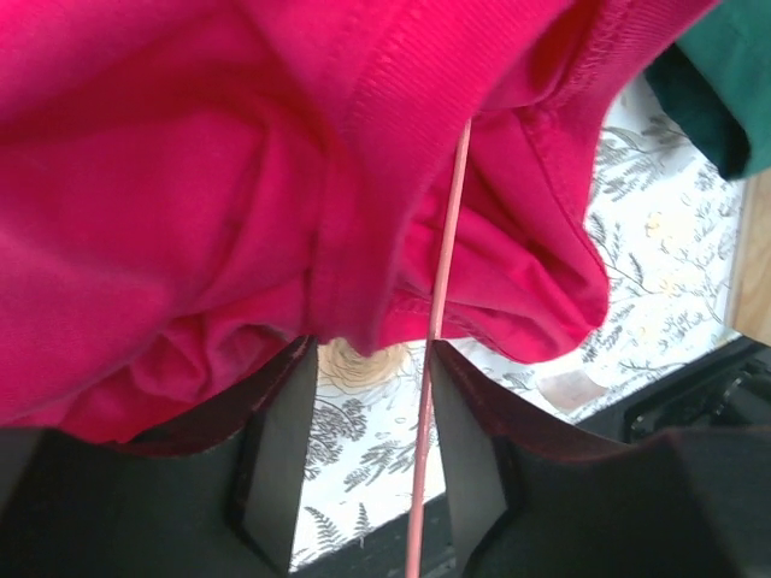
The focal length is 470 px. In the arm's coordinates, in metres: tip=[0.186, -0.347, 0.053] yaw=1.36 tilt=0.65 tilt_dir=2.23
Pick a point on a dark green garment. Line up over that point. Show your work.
Dark green garment: pixel (711, 81)
Going straight down, the gripper lands at: (371, 350)
Offset right in the picture ~ 0.136 m
Offset up in the picture ~ 0.081 m
Picture right, in the arm's axes = (cos(yaw), sin(yaw)) = (cos(1.36), sin(1.36)) = (0.209, 0.978)
Picture up, in the arm's axes = (-sin(yaw), cos(yaw)) = (-0.978, 0.209)
Move = offset right * picture right + offset up * picture up = 0.136 * (0.209, 0.978) + 0.081 * (-0.978, 0.209) = (-0.051, 0.150) m
Goal = tip + move = (0.186, -0.347) + (-0.051, 0.150) = (0.135, -0.197) m
Distance to move = sqrt((-0.051)**2 + 0.150**2) = 0.158 m
Lined up already (within 0.02 m)? 0.158 >= 0.02, so no
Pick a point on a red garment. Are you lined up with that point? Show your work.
Red garment: pixel (225, 169)
Going straight down, the gripper lands at: (371, 350)
Offset right in the picture ~ -0.040 m
Offset up in the picture ~ 0.060 m
Picture right, in the arm's axes = (cos(yaw), sin(yaw)) = (cos(1.36), sin(1.36)) = (0.209, 0.978)
Picture up, in the arm's axes = (-sin(yaw), cos(yaw)) = (-0.978, 0.209)
Move = offset right * picture right + offset up * picture up = -0.040 * (0.209, 0.978) + 0.060 * (-0.978, 0.209) = (-0.067, -0.027) m
Goal = tip + move = (0.186, -0.347) + (-0.067, -0.027) = (0.119, -0.374) m
Distance to move = sqrt((-0.067)**2 + (-0.027)**2) = 0.072 m
Lined up (within 0.02 m)? 0.072 >= 0.02, so no
